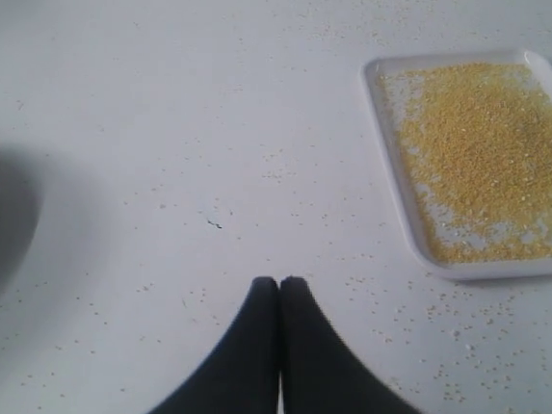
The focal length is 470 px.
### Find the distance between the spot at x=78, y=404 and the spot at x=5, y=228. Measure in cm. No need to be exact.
16 cm

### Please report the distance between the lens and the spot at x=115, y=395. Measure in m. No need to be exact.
0.31 m

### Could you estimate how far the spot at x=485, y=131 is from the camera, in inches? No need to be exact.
17 in

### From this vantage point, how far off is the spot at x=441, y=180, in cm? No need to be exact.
40 cm

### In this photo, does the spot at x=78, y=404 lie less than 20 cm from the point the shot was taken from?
no

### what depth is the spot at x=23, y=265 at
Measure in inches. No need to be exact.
14 in

